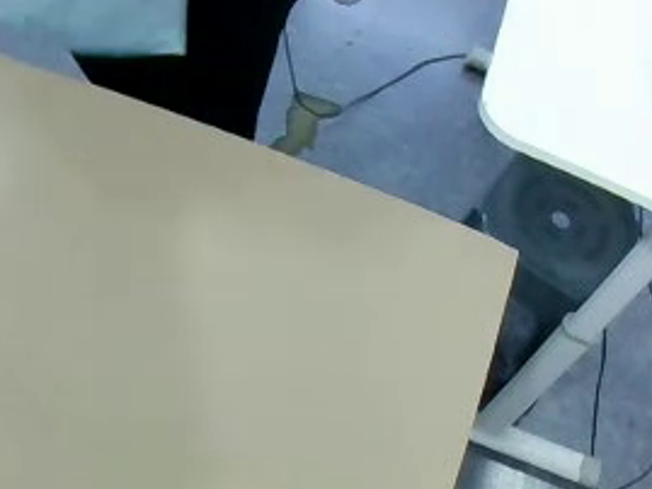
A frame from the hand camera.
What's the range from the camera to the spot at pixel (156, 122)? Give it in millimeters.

815 mm.

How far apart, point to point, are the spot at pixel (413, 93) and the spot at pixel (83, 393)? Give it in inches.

63.7 in.

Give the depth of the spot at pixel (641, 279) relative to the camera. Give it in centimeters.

114.8 cm.

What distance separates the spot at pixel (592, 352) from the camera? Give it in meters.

1.836 m.

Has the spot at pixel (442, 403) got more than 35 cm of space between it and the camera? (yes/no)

Yes.

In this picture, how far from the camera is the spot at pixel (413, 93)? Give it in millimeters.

2146 mm.

